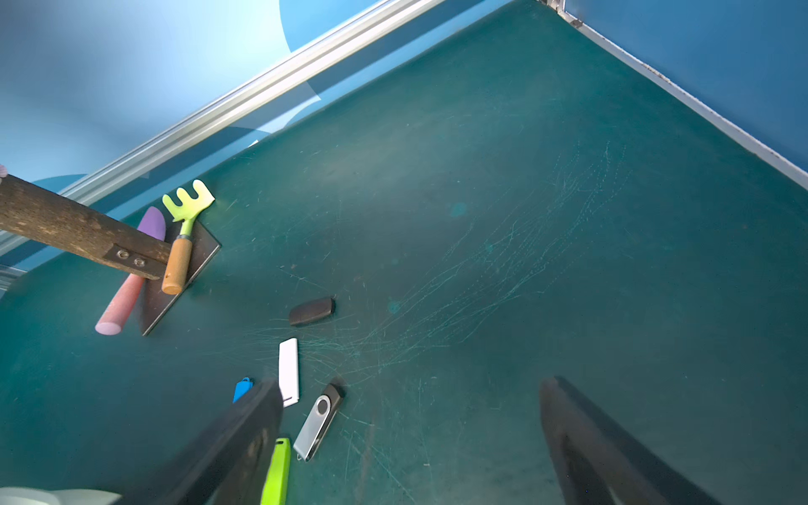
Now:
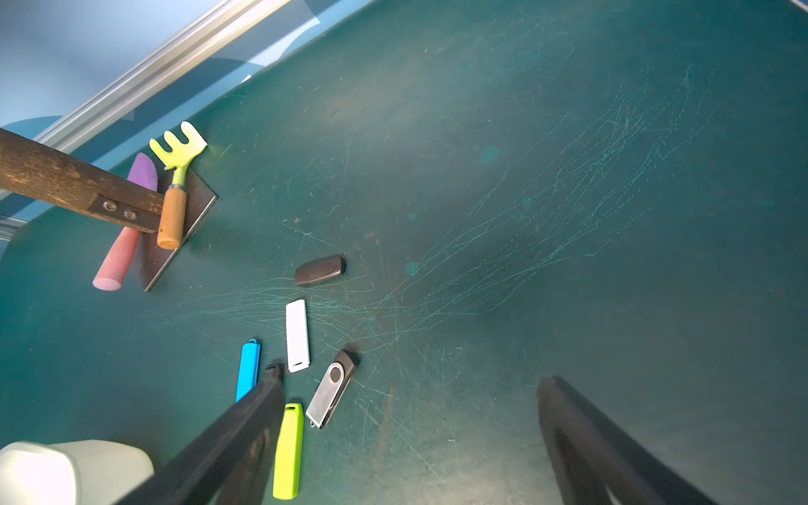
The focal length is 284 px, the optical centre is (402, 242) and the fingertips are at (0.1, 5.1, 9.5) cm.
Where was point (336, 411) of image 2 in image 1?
[322, 444]
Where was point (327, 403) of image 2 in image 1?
[313, 436]
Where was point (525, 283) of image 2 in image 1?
[489, 317]
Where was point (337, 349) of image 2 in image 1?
[325, 383]
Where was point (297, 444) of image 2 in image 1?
[284, 478]
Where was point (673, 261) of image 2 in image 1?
[603, 295]
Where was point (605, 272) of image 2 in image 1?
[552, 306]
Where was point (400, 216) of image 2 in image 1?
[384, 261]
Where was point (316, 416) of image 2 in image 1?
[303, 448]
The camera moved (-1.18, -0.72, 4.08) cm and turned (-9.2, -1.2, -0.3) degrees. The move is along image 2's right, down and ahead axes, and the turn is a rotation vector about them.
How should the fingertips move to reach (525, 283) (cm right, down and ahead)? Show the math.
In image 1: (489, 317)
Lens distortion: small
Corrected for the turn = (489, 317) rotated by (9.2, 1.2, 0.3) degrees = (493, 271)
Shift in x = 493 - 525 = -32 px
Pixels from centre = 493 - 402 = 91 px
Depth = (focal length × move right - pixels from centre × move ahead) / shift = (284 × (-1.18) - 91 × 4.08) / (-32) = (-335.12 - 371.28) / (-32) = -706.4 / (-32) = 22.1 cm
Right of the camera ≈ 9.6 cm
Down from the camera ≈ 3.0 cm
Offset = (right, down, depth) - fingertips = (9.6, 3.0, 22.1) - (0.1, 5.1, 9.5) = (9.5, -2.1, 12.6) cm
Between the fingers? no
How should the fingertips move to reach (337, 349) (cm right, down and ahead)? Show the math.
In image 1: (325, 383)
Lens distortion: small, but non-square pixels can throw off triangulation
Depth ≈ 25.1 cm
Right of the camera ≈ -5.8 cm
Down from the camera ≈ 8.9 cm
Offset = (right, down, depth) - fingertips = (-5.8, 8.9, 25.1) - (0.1, 5.1, 9.5) = (-5.9, 3.8, 15.6) cm
Between the fingers? no
